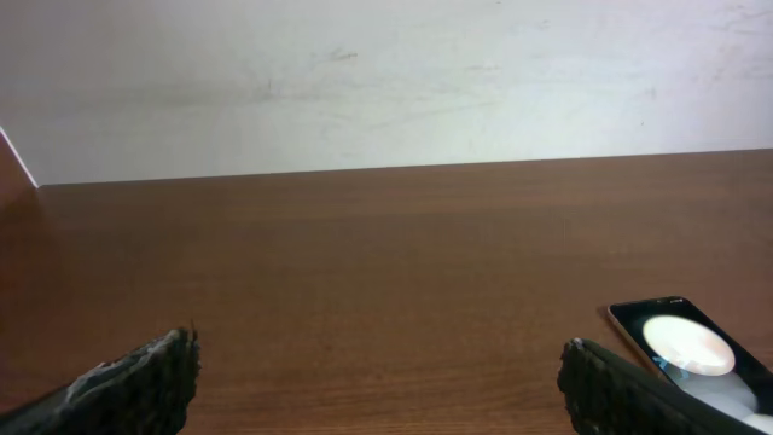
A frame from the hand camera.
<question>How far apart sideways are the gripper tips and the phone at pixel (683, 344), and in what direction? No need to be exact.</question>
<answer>Estimate: 22 cm right.</answer>
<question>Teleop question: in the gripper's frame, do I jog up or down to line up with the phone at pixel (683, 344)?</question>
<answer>Go down.</answer>
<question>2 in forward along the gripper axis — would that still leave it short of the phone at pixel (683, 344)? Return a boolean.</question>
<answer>True</answer>
